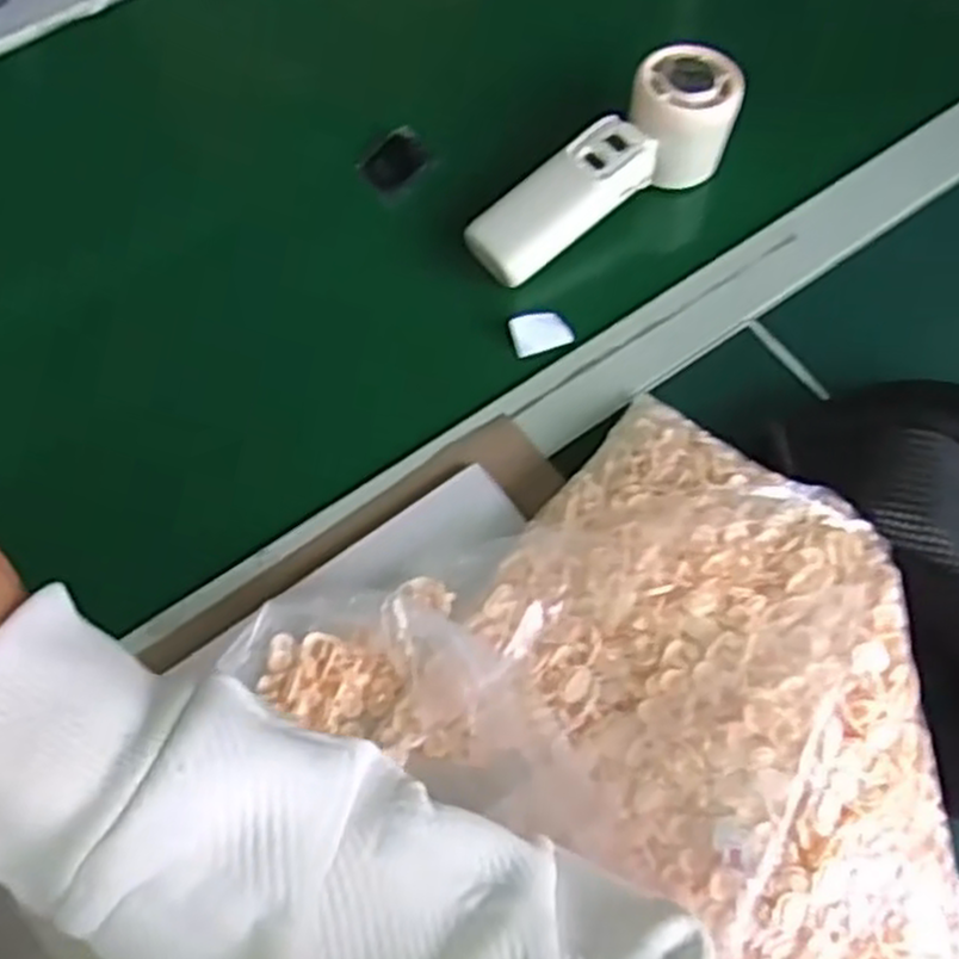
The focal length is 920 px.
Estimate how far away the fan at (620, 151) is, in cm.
49.9
